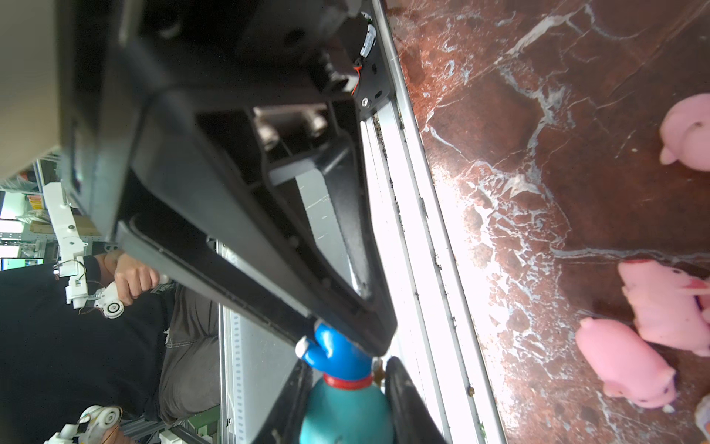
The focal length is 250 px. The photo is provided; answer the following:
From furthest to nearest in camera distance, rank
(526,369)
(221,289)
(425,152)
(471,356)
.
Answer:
1. (425,152)
2. (471,356)
3. (526,369)
4. (221,289)

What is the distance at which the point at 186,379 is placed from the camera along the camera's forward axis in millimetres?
761

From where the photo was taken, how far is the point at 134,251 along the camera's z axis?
7.3cm

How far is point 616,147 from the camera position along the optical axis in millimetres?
169

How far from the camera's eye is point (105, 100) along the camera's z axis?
0.154 feet

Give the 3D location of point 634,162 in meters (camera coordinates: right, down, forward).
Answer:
(0.189, -0.038, 0.163)

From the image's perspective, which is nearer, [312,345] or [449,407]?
[312,345]

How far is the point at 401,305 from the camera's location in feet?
0.891

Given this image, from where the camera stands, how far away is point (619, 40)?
17.3 centimetres

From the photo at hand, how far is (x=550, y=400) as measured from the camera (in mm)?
182

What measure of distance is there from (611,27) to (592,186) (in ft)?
0.347

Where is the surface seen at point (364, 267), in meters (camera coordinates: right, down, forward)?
(0.006, 0.014, 0.085)

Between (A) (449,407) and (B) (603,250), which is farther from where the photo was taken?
(A) (449,407)

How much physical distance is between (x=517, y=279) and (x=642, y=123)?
0.402 feet

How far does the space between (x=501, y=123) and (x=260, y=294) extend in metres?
0.238

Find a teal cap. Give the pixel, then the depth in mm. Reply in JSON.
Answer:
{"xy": [345, 411], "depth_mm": 73}

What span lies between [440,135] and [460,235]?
9.9cm

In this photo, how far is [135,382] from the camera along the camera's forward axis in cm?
74.3
